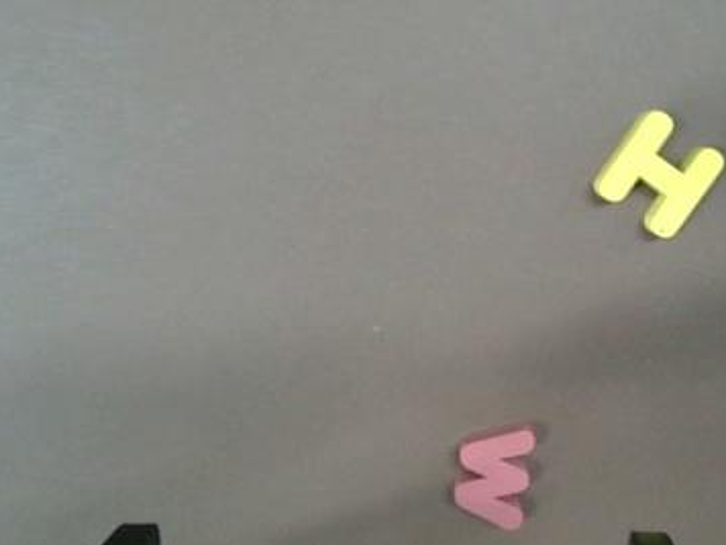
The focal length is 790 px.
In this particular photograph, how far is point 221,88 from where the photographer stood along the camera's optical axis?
9.94 inches

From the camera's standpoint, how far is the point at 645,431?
26.2 centimetres

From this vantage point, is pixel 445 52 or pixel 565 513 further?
pixel 565 513

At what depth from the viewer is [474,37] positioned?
9.56 inches

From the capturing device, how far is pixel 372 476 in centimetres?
27.3

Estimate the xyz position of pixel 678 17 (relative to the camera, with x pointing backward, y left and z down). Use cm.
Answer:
(-23.6, -9.8, -7.9)

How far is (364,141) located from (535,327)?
82 millimetres

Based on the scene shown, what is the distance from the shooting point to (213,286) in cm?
26.5

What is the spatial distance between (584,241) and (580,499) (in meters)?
0.090

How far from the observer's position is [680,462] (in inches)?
10.33

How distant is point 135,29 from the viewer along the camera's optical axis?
25.2cm

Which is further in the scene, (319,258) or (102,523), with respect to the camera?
(102,523)

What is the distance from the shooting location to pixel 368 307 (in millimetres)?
262

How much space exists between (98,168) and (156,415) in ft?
0.275

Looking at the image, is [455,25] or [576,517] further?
[576,517]

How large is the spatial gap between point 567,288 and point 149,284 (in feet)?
0.449

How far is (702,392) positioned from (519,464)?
67mm

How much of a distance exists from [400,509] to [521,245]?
0.100 m

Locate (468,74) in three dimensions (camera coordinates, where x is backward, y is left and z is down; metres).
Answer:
(-0.245, -0.033, -0.062)

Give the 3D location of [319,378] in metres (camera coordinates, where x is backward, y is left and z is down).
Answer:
(-0.268, 0.014, 0.035)

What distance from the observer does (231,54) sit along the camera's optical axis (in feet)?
0.821
